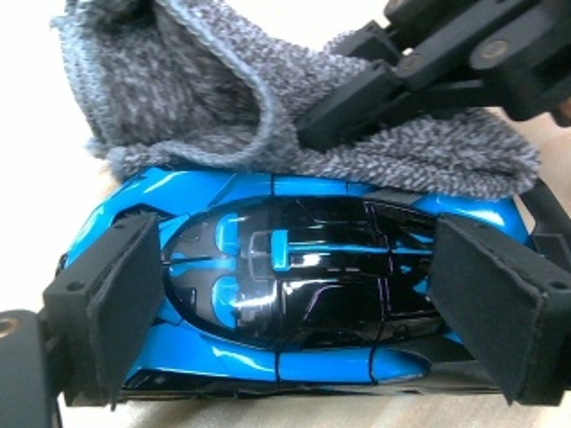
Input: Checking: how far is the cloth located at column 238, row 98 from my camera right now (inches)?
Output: around 4.6 inches
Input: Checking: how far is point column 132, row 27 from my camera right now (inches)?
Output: around 4.4 inches
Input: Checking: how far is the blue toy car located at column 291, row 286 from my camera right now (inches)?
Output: around 3.5 inches
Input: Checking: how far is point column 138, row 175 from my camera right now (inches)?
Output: around 4.1 inches
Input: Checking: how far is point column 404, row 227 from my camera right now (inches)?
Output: around 3.9 inches
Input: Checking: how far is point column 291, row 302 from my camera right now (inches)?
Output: around 3.5 inches
